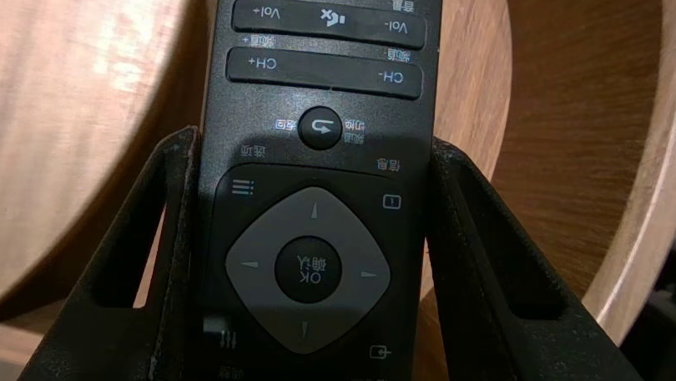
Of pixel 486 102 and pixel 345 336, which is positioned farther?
pixel 486 102

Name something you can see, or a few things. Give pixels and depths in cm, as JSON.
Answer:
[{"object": "black TV remote", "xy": [326, 51], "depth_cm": 9.5}]

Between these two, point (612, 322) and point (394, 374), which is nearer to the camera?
point (394, 374)

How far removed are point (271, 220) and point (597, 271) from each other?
15.6cm

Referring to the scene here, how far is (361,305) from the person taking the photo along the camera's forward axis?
88 millimetres

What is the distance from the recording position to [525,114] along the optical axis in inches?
11.19

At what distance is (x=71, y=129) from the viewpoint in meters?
0.17

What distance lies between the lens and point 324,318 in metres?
0.09

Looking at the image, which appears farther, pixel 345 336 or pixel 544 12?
pixel 544 12

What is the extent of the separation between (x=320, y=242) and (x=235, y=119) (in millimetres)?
26

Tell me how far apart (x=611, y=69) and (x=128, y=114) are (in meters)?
0.18

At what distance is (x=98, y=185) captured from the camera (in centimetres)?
17.5

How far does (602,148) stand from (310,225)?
17.2 cm

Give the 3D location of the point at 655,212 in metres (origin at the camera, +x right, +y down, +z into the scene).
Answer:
(0.106, 0.007, 0.198)

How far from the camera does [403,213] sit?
0.09 metres

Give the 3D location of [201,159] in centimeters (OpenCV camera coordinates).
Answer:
(-2.4, -0.5, 9.1)

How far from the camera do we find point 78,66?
0.17 metres

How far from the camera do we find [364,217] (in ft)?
0.30
